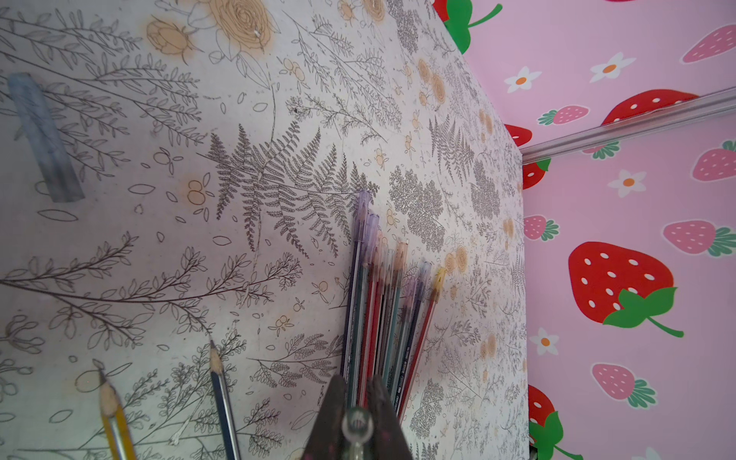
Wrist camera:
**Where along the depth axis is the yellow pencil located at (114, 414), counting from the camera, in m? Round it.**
Depth: 0.12 m.

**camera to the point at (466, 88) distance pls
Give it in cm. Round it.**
Close to 45 cm.

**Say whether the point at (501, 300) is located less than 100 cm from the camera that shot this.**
yep

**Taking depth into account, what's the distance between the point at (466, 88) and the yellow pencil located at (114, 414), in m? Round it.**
~0.55 m

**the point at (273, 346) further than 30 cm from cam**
nope

